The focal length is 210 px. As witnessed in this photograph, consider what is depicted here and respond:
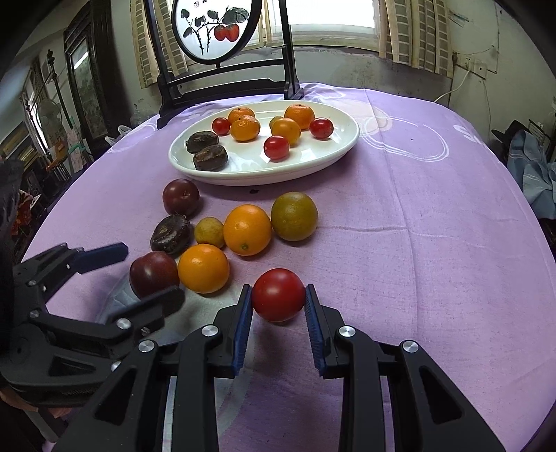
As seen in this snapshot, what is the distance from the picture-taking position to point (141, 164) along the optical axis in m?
0.303

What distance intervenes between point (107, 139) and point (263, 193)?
1341 millimetres

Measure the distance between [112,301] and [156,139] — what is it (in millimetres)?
359

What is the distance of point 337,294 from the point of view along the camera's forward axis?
0.140 meters

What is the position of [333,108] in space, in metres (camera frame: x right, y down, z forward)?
(0.085, -0.201, 0.286)

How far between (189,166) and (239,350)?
0.778 feet

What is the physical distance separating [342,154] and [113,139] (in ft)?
4.559

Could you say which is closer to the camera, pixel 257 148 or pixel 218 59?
pixel 257 148

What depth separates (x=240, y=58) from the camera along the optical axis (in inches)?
31.68

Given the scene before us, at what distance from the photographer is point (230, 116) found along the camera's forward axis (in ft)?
0.988

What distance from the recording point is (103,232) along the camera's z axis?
8.22 inches

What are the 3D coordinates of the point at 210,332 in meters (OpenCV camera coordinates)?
(-0.027, 0.037, 0.075)

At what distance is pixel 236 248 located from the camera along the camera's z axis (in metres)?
0.152

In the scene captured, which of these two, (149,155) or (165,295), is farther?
(149,155)

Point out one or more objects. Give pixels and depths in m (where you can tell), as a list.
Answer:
- round painted panel (215, 31)
- red tomato (278, 294): 0.106 m

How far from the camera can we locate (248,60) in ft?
2.645

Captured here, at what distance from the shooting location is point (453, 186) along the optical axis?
0.614 ft

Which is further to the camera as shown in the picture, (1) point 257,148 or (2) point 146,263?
(1) point 257,148
